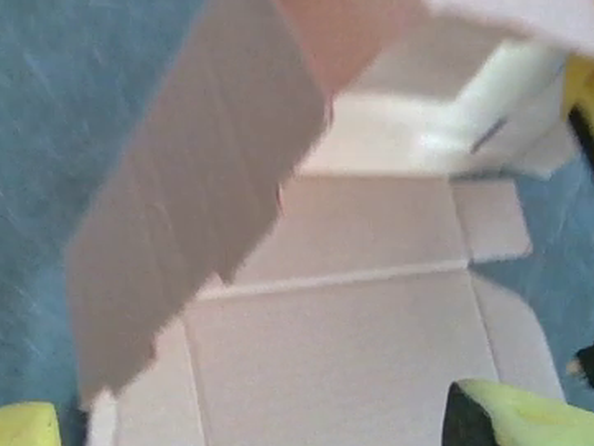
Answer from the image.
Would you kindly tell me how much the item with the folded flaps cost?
I'm sorry, but I can't tell its price from the photo.

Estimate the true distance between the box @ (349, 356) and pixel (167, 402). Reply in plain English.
Best guess: 7.1 cm.

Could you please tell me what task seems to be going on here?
It looks like a box is being folded or unfolded.

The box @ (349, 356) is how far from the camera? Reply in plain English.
Maybe 22.5 cm.

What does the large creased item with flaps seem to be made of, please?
It seems to be made of brown cardboard.

